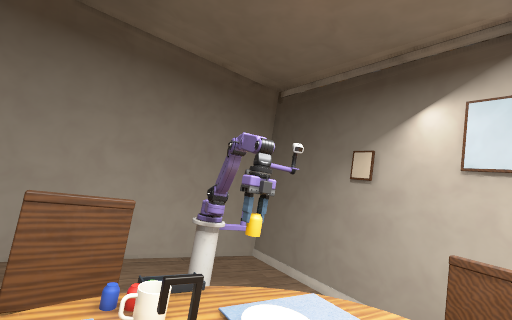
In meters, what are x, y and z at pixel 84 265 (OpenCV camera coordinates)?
(-0.879, 0.541, 1.331)

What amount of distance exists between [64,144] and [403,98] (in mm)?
3899

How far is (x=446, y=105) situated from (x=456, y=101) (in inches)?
3.32

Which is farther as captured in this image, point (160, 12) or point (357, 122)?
point (357, 122)

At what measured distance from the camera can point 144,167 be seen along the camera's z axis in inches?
137.32

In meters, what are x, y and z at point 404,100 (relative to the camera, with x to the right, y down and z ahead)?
(1.669, -0.669, 2.918)

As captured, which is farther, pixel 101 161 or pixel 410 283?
pixel 101 161

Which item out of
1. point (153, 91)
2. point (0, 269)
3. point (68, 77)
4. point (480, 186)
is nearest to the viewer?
point (480, 186)

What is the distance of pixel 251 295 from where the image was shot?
96.1cm

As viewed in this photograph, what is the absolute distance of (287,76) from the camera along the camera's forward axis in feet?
13.537

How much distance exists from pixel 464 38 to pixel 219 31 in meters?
2.601

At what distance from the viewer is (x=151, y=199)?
11.630ft

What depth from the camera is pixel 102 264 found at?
1.377 meters

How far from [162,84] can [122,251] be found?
2.737 m

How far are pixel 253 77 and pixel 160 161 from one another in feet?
6.746

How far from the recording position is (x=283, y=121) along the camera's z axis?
457.4cm

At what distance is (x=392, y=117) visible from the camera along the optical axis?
2.992 metres

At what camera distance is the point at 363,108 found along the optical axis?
3.324 meters

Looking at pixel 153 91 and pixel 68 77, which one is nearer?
pixel 68 77

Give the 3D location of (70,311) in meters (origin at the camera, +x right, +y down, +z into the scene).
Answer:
(-0.484, 0.395, 0.678)

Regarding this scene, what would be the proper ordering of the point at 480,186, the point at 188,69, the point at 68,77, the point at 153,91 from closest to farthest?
the point at 480,186, the point at 68,77, the point at 153,91, the point at 188,69

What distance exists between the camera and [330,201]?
3.457 metres

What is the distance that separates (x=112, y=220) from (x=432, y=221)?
2697 mm
